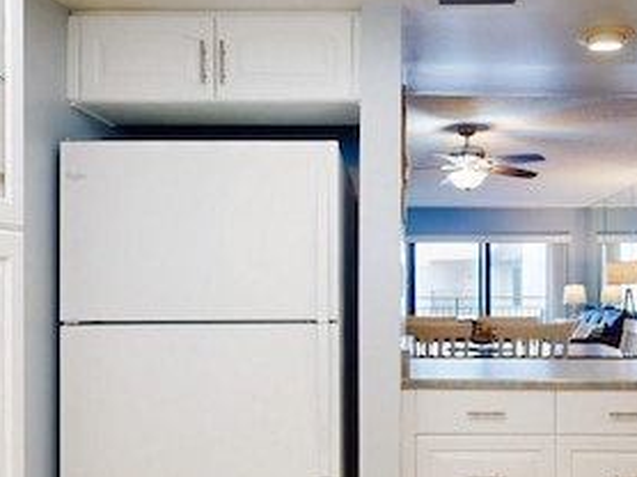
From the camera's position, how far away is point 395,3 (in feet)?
7.75

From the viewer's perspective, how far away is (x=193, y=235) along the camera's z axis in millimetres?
2316

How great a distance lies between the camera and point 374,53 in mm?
2391

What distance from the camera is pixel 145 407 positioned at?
2319 mm

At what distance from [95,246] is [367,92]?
96cm

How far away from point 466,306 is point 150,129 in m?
9.11

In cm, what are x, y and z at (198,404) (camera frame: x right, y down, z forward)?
(-35, 51, 230)

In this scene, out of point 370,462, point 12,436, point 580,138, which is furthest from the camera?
point 580,138

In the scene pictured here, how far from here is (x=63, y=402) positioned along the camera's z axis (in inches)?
92.5

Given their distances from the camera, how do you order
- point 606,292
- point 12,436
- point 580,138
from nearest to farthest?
1. point 12,436
2. point 580,138
3. point 606,292

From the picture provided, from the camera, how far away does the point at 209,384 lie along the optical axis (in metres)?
2.30

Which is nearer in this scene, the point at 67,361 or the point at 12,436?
the point at 12,436

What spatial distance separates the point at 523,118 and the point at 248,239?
10.3ft

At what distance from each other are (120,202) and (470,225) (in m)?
8.92

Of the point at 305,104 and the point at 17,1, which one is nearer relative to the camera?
the point at 17,1

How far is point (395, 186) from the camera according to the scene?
235 centimetres

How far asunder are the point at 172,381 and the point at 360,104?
3.42ft

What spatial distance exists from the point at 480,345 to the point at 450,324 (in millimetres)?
393

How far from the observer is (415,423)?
8.67 ft

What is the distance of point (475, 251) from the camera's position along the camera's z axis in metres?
11.3

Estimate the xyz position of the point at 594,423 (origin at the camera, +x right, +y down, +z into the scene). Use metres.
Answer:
(1.01, 0.67, 2.56)

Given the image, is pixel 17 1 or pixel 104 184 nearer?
pixel 17 1

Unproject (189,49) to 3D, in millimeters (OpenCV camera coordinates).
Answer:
(-400, -602, 2515)
